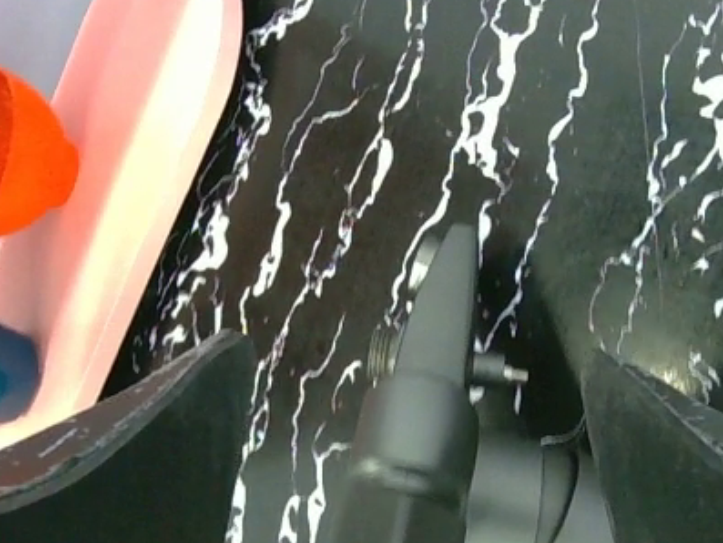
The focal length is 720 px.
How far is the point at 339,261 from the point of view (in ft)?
1.181

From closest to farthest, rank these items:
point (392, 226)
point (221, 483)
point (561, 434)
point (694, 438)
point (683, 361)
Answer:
1. point (694, 438)
2. point (221, 483)
3. point (683, 361)
4. point (561, 434)
5. point (392, 226)

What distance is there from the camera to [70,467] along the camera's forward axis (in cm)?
9.2

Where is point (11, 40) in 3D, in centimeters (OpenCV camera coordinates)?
(-26.7, -17.7, 56.5)

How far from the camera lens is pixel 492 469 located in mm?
213

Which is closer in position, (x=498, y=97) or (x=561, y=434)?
(x=561, y=434)

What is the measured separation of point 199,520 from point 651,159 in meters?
0.210

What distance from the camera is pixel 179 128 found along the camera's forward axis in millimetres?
422

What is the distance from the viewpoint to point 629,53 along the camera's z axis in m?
0.271

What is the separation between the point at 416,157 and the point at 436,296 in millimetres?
112

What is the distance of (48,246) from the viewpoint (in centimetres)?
50.8

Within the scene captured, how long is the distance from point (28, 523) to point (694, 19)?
268mm

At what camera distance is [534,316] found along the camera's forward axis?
283mm

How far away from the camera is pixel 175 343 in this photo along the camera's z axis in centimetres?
44.2

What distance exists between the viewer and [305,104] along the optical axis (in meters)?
0.394

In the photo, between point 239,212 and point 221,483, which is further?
point 239,212

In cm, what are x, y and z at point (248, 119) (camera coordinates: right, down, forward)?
(-6.6, -9.0, 42.7)

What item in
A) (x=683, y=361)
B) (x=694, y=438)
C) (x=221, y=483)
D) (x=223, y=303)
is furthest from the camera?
(x=223, y=303)

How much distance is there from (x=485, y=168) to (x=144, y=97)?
0.801 feet

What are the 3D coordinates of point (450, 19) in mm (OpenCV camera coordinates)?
(42, -119, 334)

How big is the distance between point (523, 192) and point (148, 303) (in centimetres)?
27.4

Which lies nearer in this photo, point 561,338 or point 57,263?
point 561,338

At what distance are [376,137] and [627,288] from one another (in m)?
0.152
